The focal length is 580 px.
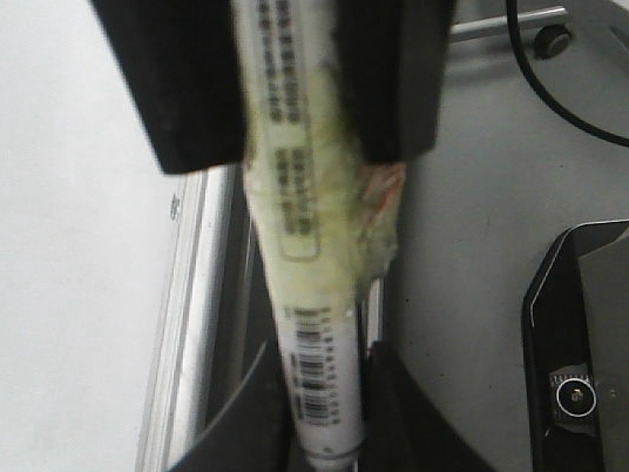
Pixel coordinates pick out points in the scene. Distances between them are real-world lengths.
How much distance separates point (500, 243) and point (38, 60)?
3.061 feet

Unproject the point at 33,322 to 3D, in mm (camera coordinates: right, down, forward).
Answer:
(-103, 31, 218)

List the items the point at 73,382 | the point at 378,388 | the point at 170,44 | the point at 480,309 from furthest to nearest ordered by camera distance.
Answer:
1. the point at 480,309
2. the point at 73,382
3. the point at 378,388
4. the point at 170,44

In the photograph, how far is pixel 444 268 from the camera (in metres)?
1.073

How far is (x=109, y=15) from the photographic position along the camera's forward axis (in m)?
0.062

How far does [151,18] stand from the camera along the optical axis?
0.062 meters

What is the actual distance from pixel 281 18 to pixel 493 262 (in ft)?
3.414

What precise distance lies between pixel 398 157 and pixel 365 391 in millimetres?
45

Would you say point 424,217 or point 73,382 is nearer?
point 73,382

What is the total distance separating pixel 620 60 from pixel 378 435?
36.2cm

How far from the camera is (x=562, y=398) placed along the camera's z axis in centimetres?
88.2

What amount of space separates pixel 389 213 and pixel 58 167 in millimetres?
193

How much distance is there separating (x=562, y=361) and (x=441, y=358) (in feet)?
0.673

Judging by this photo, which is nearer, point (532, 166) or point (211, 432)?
point (211, 432)

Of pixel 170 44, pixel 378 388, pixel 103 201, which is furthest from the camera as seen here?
pixel 103 201

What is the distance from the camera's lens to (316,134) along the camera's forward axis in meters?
0.071

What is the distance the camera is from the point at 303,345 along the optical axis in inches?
3.44

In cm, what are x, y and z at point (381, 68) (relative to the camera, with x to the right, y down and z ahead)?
(0.8, -1.9, 6.5)

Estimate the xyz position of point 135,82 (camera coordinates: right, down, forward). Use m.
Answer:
(-0.020, -0.018, 0.067)

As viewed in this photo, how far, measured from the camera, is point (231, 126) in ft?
0.234

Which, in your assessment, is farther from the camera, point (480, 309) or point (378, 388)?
point (480, 309)

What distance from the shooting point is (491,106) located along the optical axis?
3.693 feet

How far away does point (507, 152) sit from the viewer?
3.562 feet
